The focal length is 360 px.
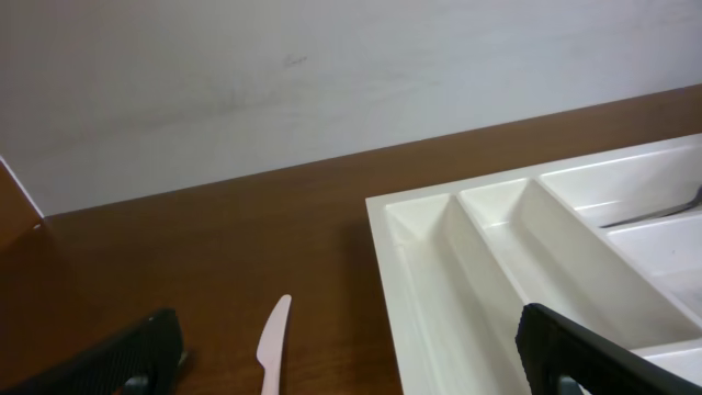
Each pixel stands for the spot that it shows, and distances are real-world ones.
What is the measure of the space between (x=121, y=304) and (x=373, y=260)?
0.28m

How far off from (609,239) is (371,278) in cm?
20.3

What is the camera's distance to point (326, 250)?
406 millimetres

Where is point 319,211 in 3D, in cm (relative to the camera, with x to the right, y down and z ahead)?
(-4.4, 1.7, 48.2)

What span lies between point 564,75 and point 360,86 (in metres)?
0.34

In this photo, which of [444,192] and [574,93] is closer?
[444,192]

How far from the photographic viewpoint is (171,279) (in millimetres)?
413

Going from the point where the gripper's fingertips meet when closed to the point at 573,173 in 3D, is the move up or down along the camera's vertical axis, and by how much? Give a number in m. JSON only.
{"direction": "up", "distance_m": 0.059}

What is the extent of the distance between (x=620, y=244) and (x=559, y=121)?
1.190ft

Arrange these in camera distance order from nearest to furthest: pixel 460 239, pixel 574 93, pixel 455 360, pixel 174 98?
1. pixel 455 360
2. pixel 460 239
3. pixel 174 98
4. pixel 574 93

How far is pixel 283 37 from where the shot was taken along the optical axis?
53.5 cm

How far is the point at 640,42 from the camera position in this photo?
571 mm

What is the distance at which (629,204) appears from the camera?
37.8 cm

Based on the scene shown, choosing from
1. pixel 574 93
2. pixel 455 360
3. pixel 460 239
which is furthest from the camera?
pixel 574 93

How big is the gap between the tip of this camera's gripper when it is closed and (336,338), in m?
0.22

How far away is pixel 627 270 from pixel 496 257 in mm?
87

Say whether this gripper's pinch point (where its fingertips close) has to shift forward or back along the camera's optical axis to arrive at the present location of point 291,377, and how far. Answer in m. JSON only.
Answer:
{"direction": "forward", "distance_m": 0.182}

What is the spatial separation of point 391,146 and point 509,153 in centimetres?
19.3

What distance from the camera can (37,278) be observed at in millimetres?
468

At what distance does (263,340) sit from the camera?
12.22 inches

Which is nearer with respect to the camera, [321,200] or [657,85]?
[321,200]

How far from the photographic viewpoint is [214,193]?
0.59 metres

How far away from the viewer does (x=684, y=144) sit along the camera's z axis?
14.46 inches

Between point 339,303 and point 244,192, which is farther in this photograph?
point 244,192

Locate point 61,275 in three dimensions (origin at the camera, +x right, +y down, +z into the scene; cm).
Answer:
(-38.1, 10.2, 46.3)

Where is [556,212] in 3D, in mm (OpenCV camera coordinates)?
(191, 13, 331)

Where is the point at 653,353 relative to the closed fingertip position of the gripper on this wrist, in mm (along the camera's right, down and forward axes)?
(169, 53, 101)
